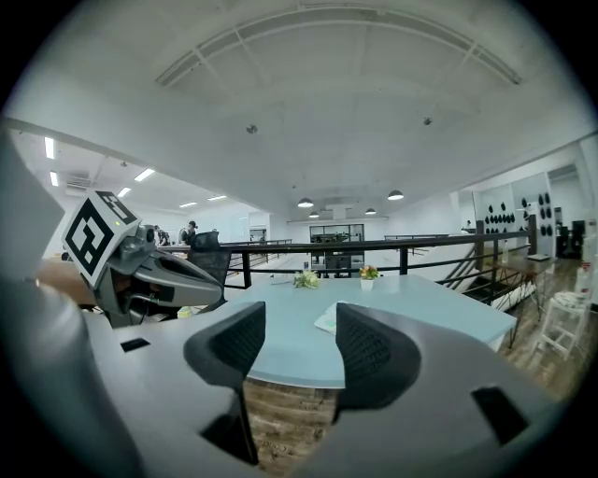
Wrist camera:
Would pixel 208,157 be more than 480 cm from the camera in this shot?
No.

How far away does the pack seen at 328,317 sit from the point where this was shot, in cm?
42.3 cm.

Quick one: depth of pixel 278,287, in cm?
85.0 cm.

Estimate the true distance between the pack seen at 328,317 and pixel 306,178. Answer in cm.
481.5 cm.

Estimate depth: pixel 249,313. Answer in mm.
80 mm.

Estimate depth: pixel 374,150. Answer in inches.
127.5 in.

